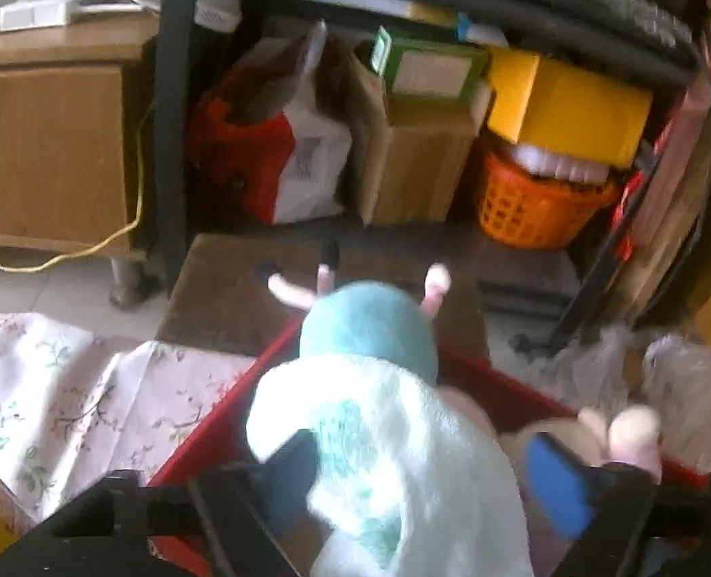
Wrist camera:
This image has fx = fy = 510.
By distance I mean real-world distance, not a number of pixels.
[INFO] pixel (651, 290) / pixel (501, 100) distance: 0.343m
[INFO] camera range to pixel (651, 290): 0.633m
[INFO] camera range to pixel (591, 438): 0.238m
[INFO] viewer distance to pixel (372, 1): 0.732m
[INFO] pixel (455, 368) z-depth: 0.287m
